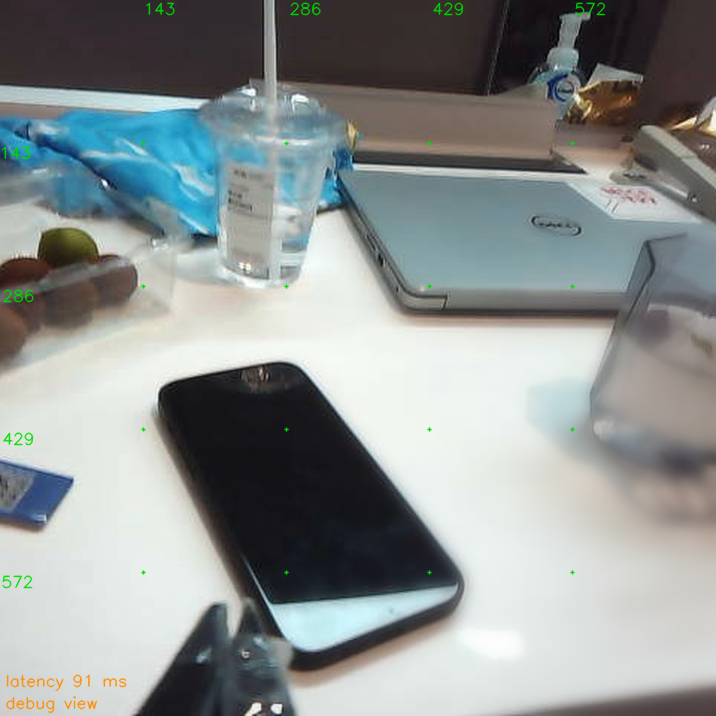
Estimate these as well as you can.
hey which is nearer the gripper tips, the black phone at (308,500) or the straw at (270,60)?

The black phone.

